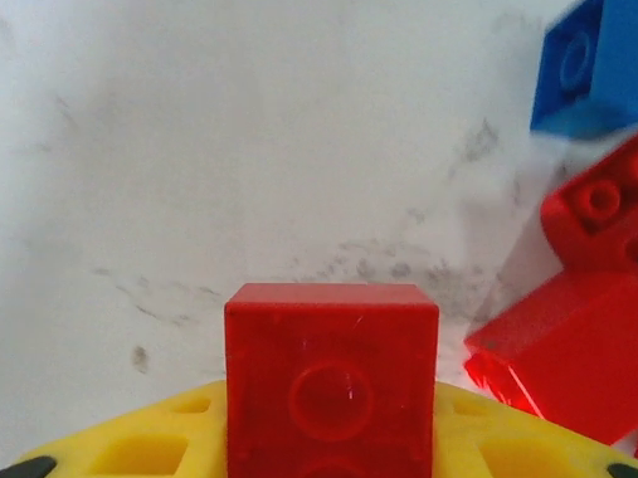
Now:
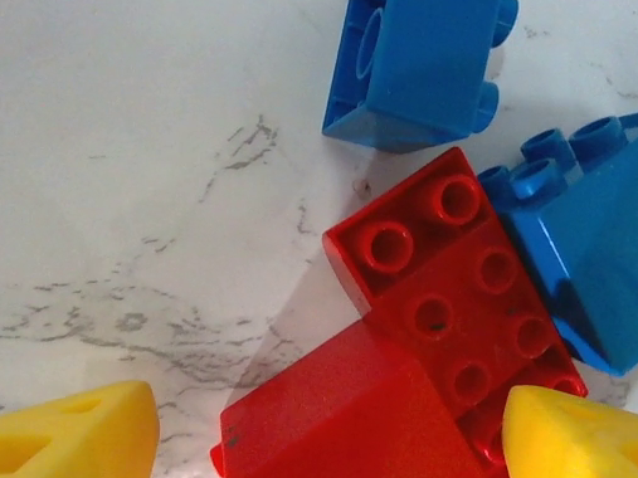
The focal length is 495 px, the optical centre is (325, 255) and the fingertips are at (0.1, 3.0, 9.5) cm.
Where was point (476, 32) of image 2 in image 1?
out of view
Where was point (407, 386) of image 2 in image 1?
[630, 295]
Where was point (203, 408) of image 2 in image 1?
[450, 336]
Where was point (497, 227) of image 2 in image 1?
out of view
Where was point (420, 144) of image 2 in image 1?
[616, 127]
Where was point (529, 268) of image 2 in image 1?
out of view
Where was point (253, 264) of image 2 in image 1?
[483, 228]
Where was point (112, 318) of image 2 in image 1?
[387, 267]
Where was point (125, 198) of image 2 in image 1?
[395, 182]
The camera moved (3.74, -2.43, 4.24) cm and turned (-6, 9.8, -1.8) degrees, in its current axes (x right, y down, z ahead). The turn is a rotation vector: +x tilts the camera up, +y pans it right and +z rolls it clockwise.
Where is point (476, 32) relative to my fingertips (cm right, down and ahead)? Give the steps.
Same point in image 1: out of view, so can't triangulate
Estimated depth ≈ 8.0 cm
Right of the camera = (x - centre x) × depth / focal length = (476 - 325) × 8.0 / 495 = 2.4 cm
Down from the camera = (y - centre y) × depth / focal length = (32 - 255) × 8.0 / 495 = -3.6 cm
From the fingertips = (right, down, depth) - fingertips = (2.4, -3.6, 8.0) - (0.1, 3.0, 9.5) = (2.3, -6.6, -1.5) cm
Between the fingers? no
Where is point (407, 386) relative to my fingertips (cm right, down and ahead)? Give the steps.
Same point in image 1: (630, 295)
Lens distortion: small
Without the rotation = (630, 295) rotated by (6, -9.8, 1.8) degrees = (522, 249)
Parallax in y = 249 - 386 = -137 px
Pixels from centre = 249 - 255 = -6 px
Depth = (focal length × move down - pixels from centre × move ahead) / parallax = (495 × (-2.43) - (-6) × 4.24) / (-137) = (-1202.85 - (-25.44)) / (-137) = -1177.41 / (-137) = 8.6 cm
Right of the camera = (x - centre x) × depth / focal length = (407 - 325) × 8.6 / 495 = 1.4 cm
Down from the camera = (y - centre y) × depth / focal length = (386 - 255) × 8.6 / 495 = 2.3 cm
From the fingertips = (right, down, depth) - fingertips = (1.4, 2.3, 8.6) - (0.1, 3.0, 9.5) = (1.3, -0.7, -0.9) cm
Between the fingers? maybe
